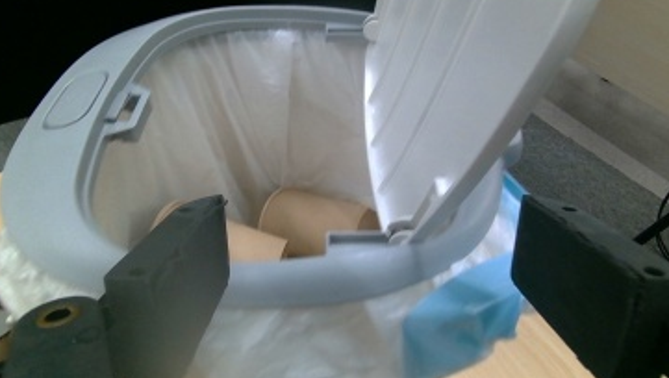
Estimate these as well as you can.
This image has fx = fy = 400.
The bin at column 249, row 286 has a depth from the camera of 12.9 cm.
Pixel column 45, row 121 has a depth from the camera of 17.6 cm.
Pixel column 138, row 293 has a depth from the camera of 6.4 cm.
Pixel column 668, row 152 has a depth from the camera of 152.1 cm.
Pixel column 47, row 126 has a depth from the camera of 17.4 cm.
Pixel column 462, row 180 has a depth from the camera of 12.2 cm.
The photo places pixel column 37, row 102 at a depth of 132.3 cm.
